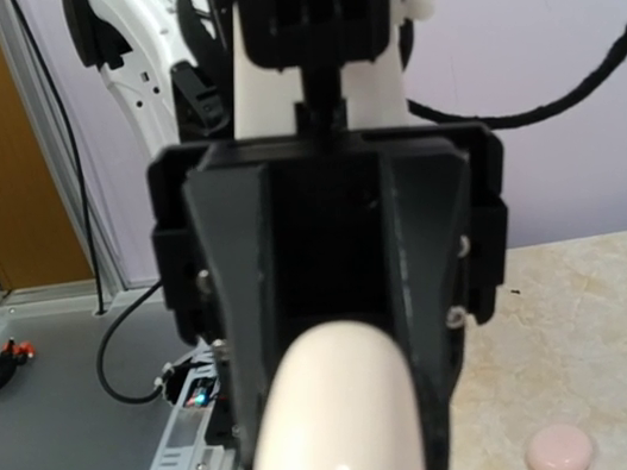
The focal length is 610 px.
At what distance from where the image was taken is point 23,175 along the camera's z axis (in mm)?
906

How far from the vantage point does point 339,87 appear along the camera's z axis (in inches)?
6.45

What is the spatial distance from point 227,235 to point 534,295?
1.829 ft

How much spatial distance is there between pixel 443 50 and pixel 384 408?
0.634 meters

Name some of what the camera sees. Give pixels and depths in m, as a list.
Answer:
- case (336, 418): 0.076 m

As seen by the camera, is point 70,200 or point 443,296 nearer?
point 443,296

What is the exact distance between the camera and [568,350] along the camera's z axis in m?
0.541

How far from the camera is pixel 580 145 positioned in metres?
0.691

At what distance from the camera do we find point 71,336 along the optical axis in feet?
2.504

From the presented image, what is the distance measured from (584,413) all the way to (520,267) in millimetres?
233

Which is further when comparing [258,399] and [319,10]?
[319,10]

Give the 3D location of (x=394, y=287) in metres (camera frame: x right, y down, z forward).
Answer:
(0.016, 0.011, 0.121)

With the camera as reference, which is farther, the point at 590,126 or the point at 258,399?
the point at 590,126

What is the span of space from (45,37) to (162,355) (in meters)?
0.404

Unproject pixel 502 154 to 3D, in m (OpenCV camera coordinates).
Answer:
(0.054, -0.023, 0.168)

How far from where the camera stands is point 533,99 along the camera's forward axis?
67.0 cm

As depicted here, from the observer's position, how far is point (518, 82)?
663mm

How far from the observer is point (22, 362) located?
727 millimetres
